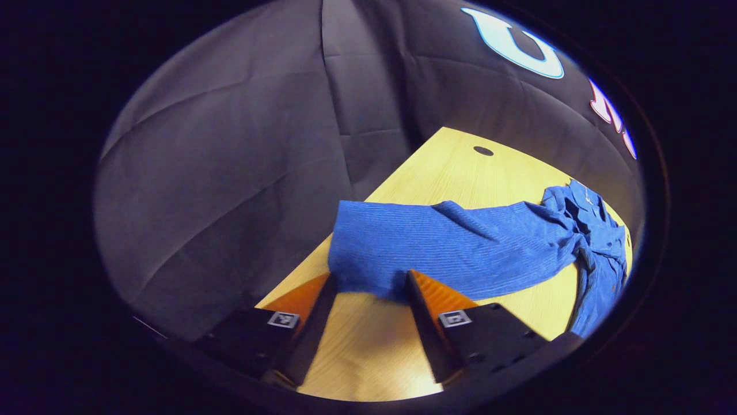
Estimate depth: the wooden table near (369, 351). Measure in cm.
10.8 cm.

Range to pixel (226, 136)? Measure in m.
0.305 m.

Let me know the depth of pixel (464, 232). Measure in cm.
19.4 cm.

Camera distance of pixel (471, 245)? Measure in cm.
17.9 cm.

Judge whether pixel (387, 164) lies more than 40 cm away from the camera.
Yes.

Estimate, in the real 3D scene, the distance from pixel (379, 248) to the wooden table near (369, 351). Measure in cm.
11.3 cm.

